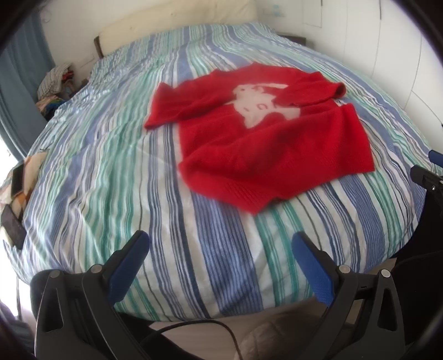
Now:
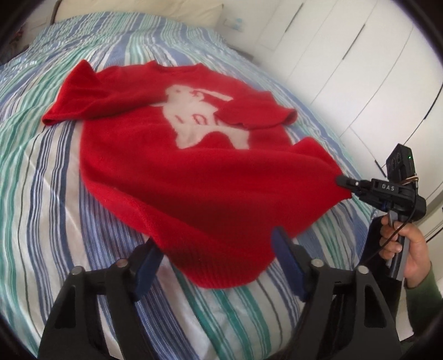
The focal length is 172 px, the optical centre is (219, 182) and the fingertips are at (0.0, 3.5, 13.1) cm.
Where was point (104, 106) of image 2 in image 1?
[191, 111]
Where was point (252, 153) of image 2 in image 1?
[295, 120]
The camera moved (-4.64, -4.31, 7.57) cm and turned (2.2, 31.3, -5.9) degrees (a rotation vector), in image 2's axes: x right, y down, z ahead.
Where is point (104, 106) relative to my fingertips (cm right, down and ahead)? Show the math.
Same point in image 1: (191, 111)
Lens distortion: too large to triangulate
Depth by eye ≈ 16.9 cm
Right of the camera ≈ -14.8 cm
Down from the camera ≈ -9.8 cm
From the fingertips = (right, down, depth) - fingertips = (-14.8, -9.8, 16.9) - (0.0, 3.5, 13.1) = (-14.8, -13.3, 3.8) cm
Between the fingers? no
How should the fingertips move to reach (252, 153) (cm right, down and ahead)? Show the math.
Same point in image 1: (295, 120)
Lens distortion: too large to triangulate
Depth by eye ≈ 18.4 cm
Right of the camera ≈ 3.7 cm
Down from the camera ≈ -3.1 cm
From the fingertips = (right, down, depth) - fingertips = (3.7, -3.1, 18.4) - (0.0, 3.5, 13.1) = (3.7, -6.6, 5.3) cm
Between the fingers? no
